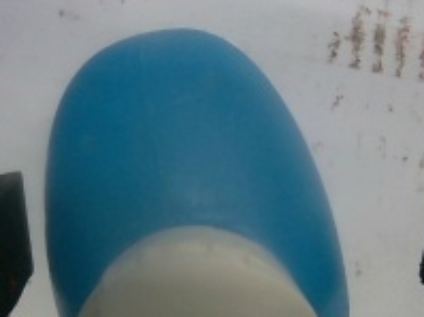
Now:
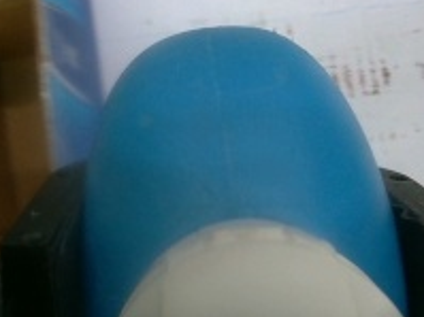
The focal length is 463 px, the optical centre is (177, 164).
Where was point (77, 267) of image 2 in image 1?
on the gripper
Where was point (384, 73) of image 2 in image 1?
out of view
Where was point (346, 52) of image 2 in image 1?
out of view
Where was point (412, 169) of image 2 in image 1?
out of view
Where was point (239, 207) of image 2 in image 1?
moved
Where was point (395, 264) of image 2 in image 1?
on the gripper
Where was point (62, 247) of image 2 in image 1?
on the gripper
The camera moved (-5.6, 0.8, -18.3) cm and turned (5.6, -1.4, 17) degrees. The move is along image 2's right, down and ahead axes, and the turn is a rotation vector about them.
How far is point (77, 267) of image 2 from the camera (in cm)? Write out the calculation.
Match in image 1: it moves with the camera, so can't triangulate
Estimated depth ≈ 8.4 cm
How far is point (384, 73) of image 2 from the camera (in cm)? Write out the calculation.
Match in image 1: out of view, so can't triangulate
Estimated depth ≈ 41.2 cm
